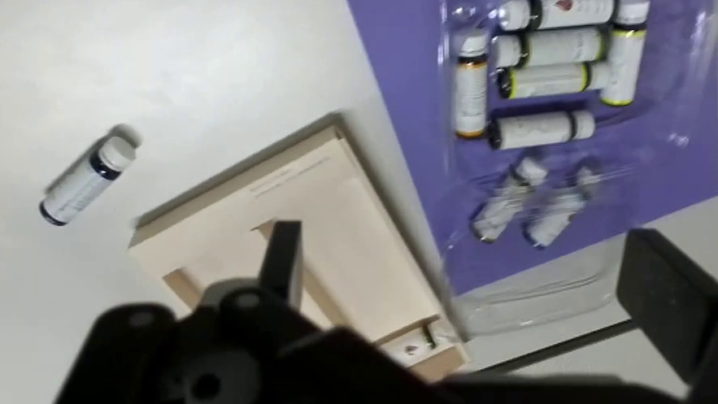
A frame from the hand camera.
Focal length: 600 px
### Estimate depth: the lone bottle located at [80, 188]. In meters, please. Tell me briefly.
The lone bottle located at [80, 188] appears at a camera distance of 0.428 meters.

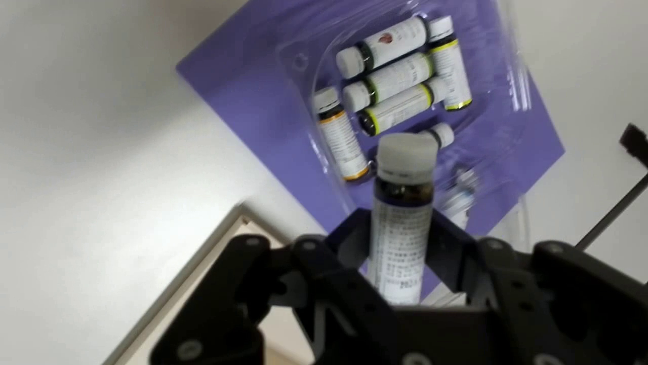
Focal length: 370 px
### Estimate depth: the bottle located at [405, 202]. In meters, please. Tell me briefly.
The bottle located at [405, 202] appears at a camera distance of 0.144 meters.

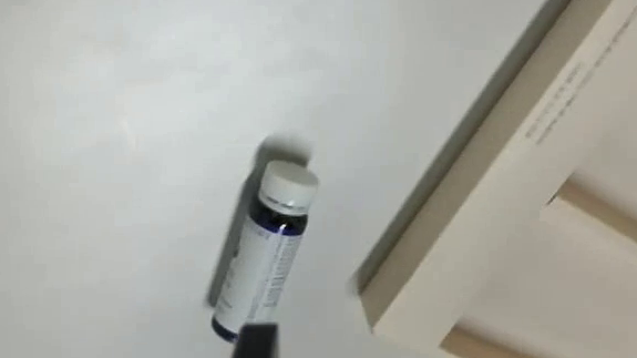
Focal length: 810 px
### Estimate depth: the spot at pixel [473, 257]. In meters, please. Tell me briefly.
The spot at pixel [473, 257] appears at a camera distance of 0.353 meters.

